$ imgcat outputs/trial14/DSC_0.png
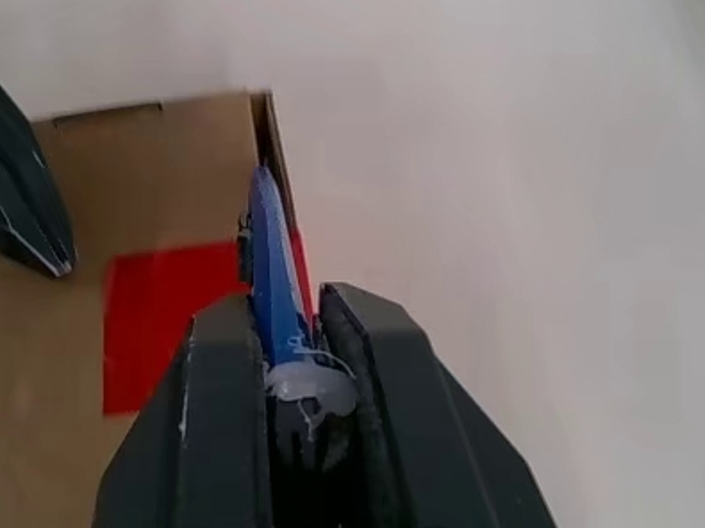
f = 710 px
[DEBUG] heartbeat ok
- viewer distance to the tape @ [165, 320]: 0.180 m
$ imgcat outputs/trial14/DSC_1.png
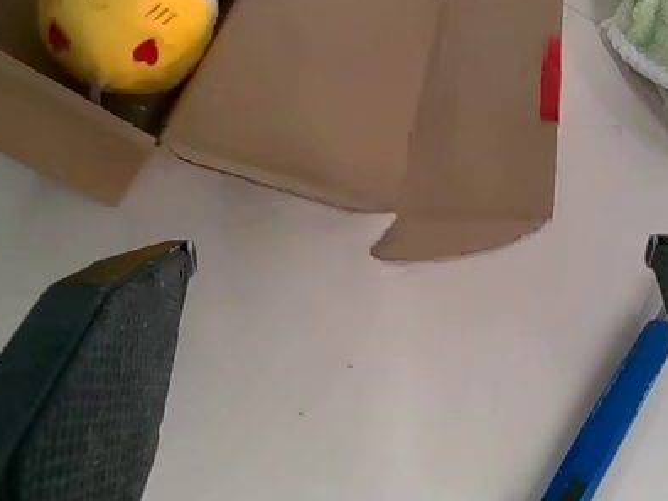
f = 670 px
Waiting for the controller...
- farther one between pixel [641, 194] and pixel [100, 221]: pixel [641, 194]
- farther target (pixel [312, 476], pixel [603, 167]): pixel [603, 167]
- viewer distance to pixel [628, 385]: 0.266 m
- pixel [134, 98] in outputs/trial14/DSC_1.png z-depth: 0.280 m
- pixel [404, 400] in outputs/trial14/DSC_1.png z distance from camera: 0.262 m
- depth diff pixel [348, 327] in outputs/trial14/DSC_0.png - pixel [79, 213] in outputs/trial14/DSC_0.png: -0.107 m
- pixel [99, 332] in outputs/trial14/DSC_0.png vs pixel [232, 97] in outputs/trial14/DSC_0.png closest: pixel [99, 332] in outputs/trial14/DSC_0.png
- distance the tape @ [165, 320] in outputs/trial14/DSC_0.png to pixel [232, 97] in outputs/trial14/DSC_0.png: 0.075 m
